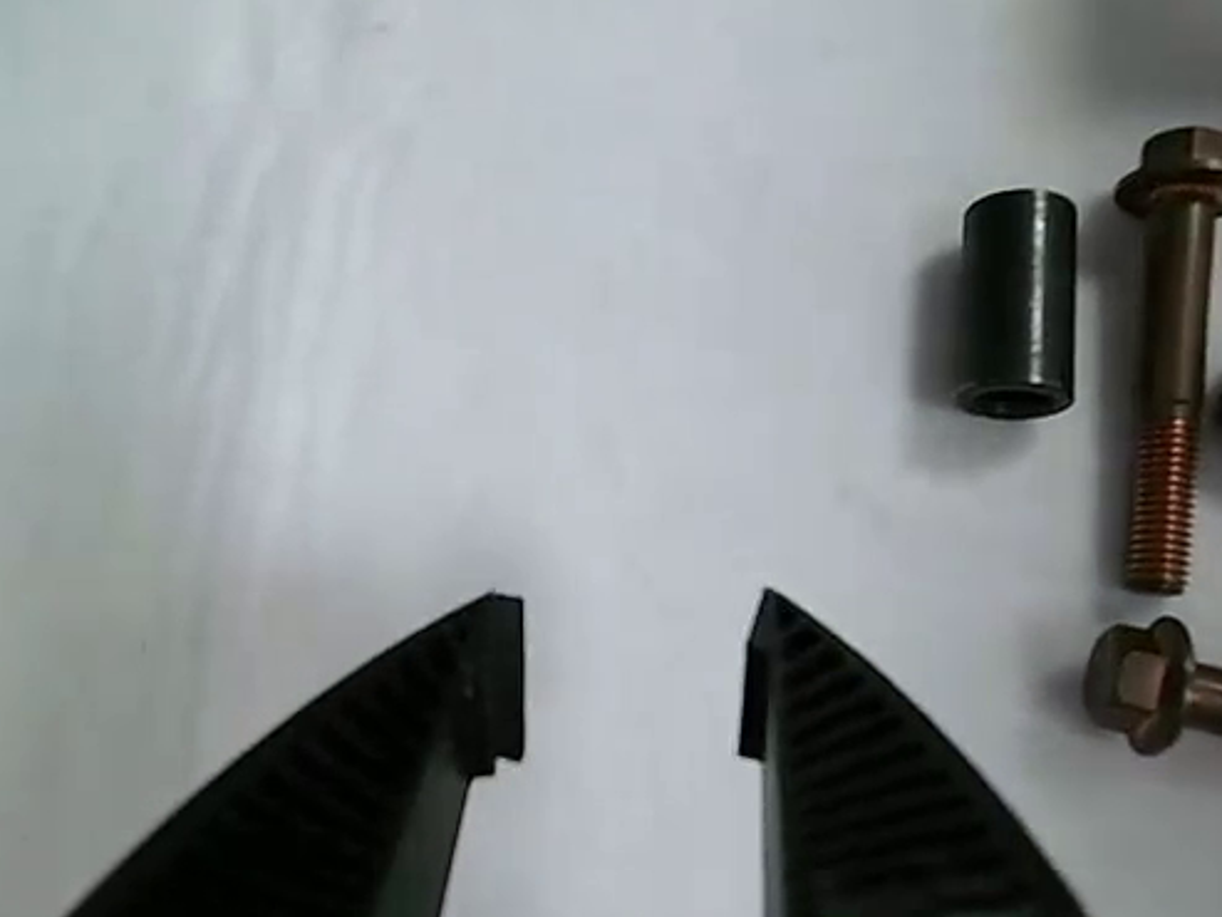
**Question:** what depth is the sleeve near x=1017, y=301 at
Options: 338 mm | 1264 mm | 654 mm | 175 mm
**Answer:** 175 mm

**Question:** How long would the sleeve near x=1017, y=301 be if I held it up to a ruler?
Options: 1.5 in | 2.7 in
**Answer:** 1.5 in

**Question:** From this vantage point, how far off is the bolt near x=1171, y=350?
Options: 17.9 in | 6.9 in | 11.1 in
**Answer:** 6.9 in

